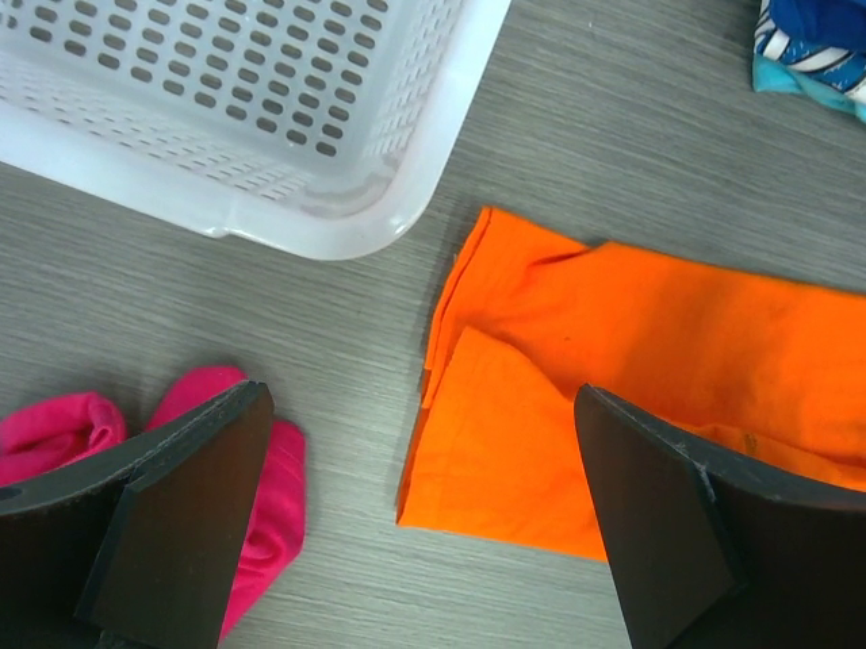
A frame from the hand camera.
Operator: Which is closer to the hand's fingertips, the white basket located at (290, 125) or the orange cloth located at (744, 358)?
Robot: the white basket
